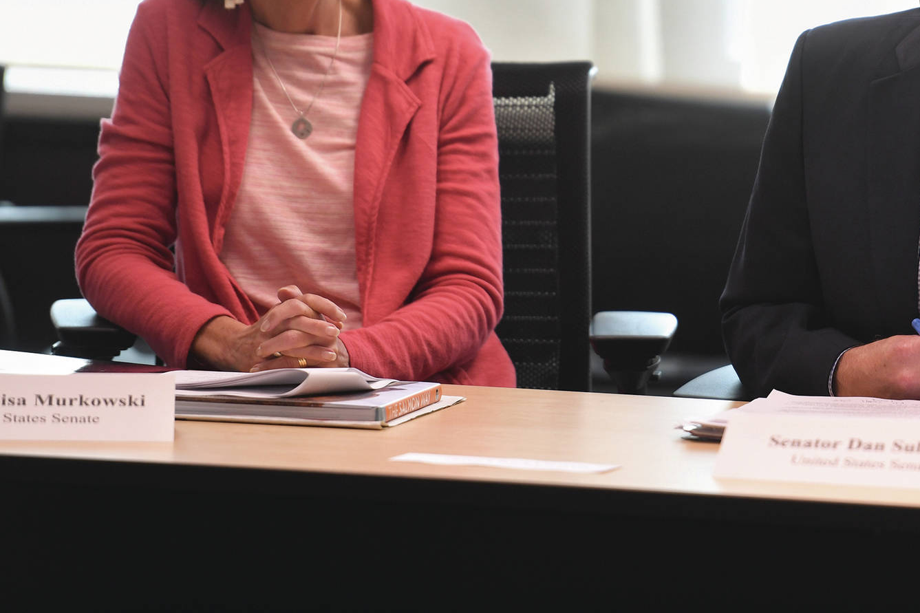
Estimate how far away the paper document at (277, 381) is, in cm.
442.5
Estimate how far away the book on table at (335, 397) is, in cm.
440.6
